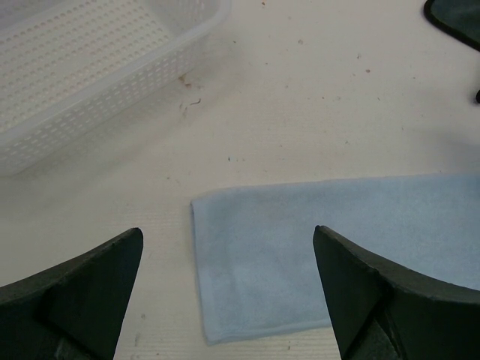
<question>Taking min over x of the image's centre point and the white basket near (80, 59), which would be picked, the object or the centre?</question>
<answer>the object</answer>
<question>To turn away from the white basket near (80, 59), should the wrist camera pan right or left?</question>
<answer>right</answer>
